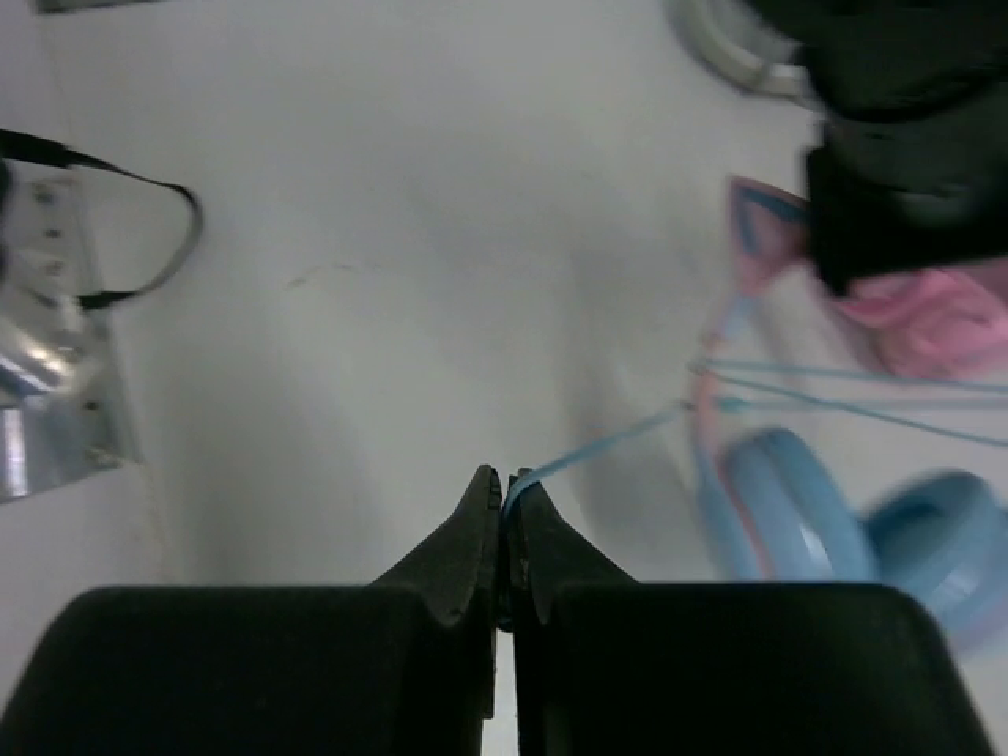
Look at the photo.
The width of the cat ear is 3.5 centimetres.
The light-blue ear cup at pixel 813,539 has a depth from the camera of 25.7 centimetres.
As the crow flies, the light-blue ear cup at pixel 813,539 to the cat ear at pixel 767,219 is 14.3 centimetres.
